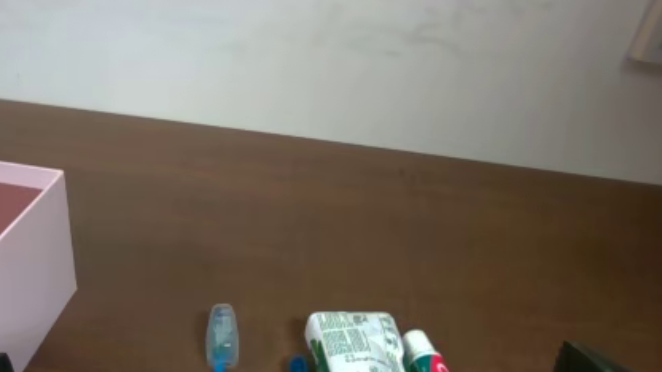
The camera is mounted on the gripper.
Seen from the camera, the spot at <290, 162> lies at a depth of 56 cm.
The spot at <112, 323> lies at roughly 31 cm from the camera.
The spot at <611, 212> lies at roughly 58 cm from the camera.
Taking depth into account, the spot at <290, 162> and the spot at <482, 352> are 28 cm apart.
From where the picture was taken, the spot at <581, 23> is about 57 cm away.
